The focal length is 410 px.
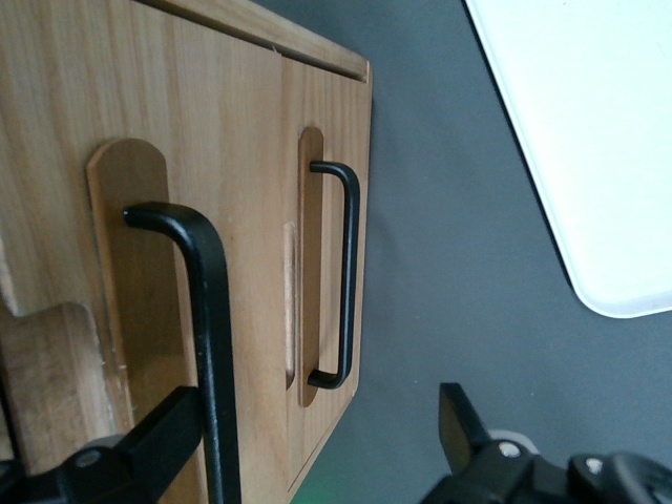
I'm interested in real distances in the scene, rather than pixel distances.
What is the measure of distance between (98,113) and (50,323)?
6.7 cm

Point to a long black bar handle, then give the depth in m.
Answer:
(211,315), 0.136 m

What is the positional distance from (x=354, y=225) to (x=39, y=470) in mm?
198

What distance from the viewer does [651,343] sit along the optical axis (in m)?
0.34

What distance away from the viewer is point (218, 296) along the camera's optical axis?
0.14 metres

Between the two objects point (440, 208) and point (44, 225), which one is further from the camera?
point (440, 208)

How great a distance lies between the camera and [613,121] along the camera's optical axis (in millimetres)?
305

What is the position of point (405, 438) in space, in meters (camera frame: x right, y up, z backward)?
(0.075, -0.215, -0.464)

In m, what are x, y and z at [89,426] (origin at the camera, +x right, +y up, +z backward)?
(-0.090, -0.062, -0.143)

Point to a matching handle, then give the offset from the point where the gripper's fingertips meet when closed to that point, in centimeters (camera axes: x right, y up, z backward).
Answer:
[344,264], offset (1.3, 4.5, -12.2)

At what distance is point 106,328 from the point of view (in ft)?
0.45

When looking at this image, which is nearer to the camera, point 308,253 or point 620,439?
point 308,253

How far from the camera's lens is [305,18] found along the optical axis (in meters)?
0.37

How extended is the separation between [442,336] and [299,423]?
17.3 cm

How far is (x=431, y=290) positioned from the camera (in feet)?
1.32

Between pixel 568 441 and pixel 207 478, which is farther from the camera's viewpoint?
pixel 568 441

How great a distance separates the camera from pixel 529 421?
1.311ft

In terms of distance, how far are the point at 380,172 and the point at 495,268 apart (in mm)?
140

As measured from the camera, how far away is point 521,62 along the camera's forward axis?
1.040 ft
